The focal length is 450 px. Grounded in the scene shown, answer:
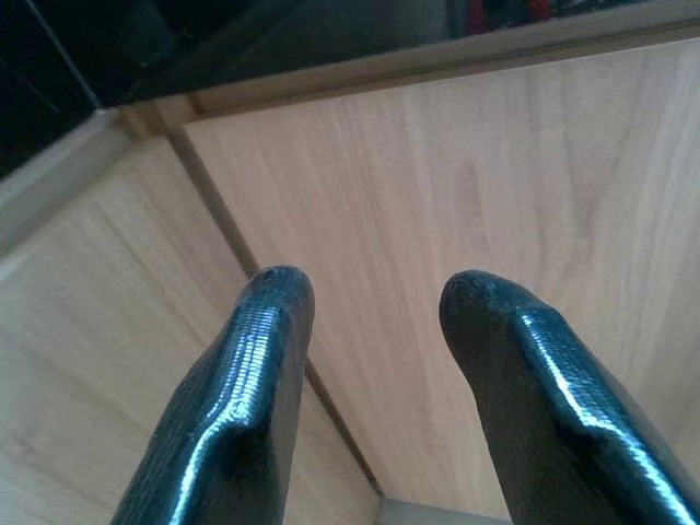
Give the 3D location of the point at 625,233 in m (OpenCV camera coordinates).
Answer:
(0.172, -0.016, 0.278)

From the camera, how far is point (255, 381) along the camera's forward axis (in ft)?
0.20

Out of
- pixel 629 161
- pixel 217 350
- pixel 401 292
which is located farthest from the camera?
pixel 401 292

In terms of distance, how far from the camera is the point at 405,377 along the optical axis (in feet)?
1.56

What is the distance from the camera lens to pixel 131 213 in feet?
0.93

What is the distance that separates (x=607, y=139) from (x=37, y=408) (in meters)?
0.34

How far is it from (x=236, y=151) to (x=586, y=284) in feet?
0.88

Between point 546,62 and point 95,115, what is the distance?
26.8 centimetres

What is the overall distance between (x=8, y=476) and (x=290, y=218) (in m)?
0.23

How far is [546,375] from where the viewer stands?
0.198ft

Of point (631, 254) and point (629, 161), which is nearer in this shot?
point (629, 161)

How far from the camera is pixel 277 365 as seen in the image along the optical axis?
63mm

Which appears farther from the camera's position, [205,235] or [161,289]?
[205,235]

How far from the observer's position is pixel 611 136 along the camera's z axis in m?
0.24

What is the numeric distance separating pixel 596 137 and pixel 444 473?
1.825 ft

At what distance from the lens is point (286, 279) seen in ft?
0.28

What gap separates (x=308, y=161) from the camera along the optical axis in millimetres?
302

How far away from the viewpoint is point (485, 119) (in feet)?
0.81

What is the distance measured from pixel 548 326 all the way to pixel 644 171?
0.758 feet

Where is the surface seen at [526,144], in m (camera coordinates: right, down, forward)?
(0.099, -0.065, 0.253)

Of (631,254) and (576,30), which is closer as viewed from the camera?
(576,30)

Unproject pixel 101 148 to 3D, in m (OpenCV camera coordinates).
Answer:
(-0.155, -0.068, 0.271)

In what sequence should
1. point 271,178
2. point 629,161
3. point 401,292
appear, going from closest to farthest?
point 629,161, point 271,178, point 401,292
